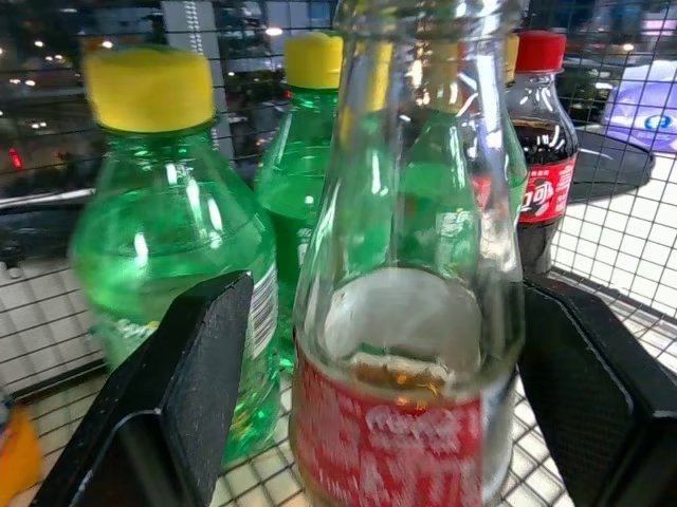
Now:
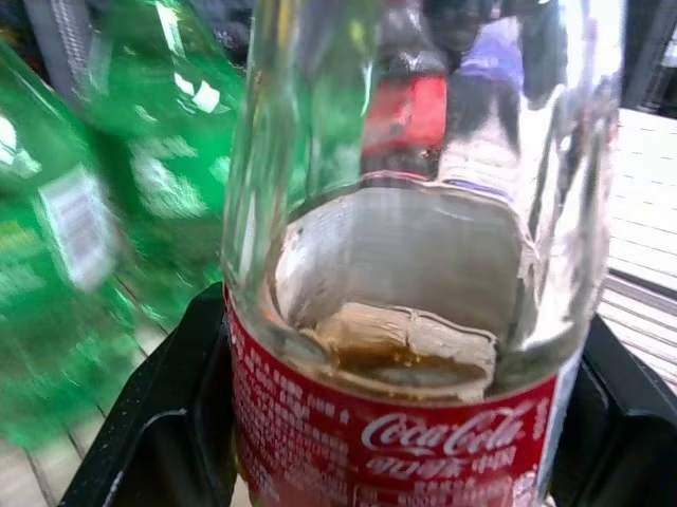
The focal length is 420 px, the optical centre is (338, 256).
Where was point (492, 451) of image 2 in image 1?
moved
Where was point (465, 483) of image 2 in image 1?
moved
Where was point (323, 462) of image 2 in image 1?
on the gripper
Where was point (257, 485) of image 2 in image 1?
on the gripper
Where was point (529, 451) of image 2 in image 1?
on the gripper
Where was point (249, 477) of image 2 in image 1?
on the gripper
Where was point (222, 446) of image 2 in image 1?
on the gripper
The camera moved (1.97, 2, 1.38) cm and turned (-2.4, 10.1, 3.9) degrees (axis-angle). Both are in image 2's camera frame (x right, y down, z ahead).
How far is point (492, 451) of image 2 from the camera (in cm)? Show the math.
In image 1: it moved, so can't triangulate
Depth by eye ≈ 5.4 cm
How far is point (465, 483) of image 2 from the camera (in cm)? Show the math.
In image 1: it moved, so can't triangulate
Depth by eye ≈ 5.5 cm
